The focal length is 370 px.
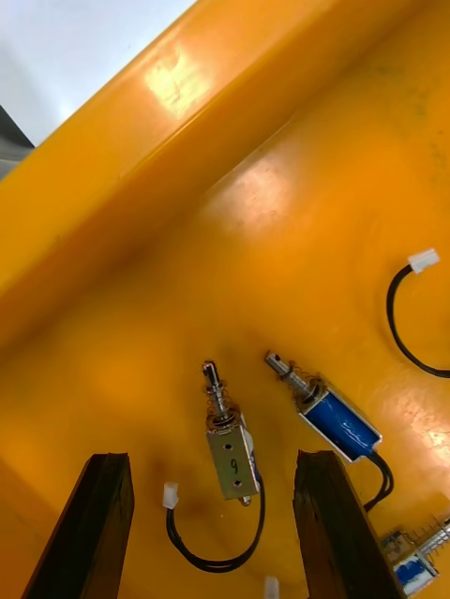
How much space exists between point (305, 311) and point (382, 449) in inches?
2.64

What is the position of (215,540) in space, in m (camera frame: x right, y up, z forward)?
(0.000, -0.107, 0.155)

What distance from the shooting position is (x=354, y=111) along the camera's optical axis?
0.13 metres

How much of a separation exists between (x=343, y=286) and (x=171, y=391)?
0.254 feet

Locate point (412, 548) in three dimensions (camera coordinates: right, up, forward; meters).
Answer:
(0.078, -0.103, 0.145)

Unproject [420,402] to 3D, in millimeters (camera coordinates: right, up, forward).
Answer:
(81, -45, 145)

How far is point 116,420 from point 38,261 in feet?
0.31

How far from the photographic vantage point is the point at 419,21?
12.3 centimetres

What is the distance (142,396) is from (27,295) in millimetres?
73

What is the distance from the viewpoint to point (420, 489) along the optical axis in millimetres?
151

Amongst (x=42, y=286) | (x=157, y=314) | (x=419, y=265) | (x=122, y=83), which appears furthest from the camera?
(x=157, y=314)

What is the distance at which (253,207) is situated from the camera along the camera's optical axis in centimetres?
13.3

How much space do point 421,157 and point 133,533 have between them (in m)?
0.19

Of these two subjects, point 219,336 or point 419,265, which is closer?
point 419,265

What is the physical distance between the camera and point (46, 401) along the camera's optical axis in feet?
0.47

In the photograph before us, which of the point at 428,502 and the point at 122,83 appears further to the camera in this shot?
the point at 428,502

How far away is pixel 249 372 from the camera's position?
0.14 meters

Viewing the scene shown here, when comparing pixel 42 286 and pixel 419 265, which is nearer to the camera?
pixel 42 286

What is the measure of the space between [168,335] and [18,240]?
0.08 meters

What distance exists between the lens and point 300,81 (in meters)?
0.10

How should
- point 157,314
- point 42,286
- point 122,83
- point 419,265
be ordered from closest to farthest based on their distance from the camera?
point 122,83 → point 42,286 → point 419,265 → point 157,314

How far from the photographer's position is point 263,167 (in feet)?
0.43

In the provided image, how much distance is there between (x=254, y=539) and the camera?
153 mm
